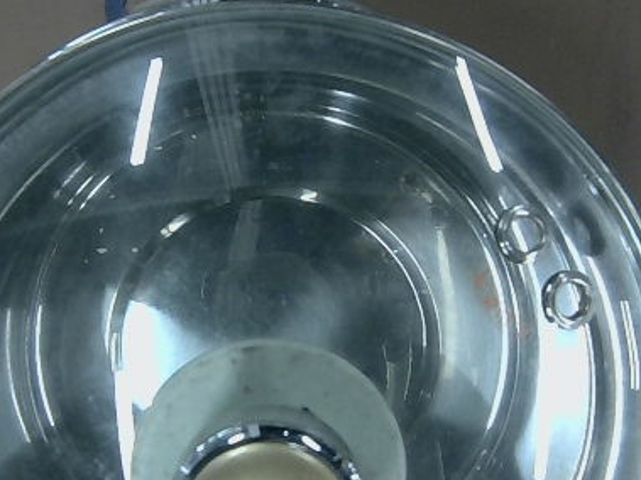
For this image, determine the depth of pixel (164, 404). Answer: 18.8 centimetres
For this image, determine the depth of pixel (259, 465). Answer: 16.5 centimetres
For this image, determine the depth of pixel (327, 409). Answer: 18.7 centimetres
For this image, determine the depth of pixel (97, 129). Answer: 22.4 centimetres
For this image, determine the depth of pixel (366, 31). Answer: 21.4 centimetres
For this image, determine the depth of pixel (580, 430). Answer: 24.1 centimetres
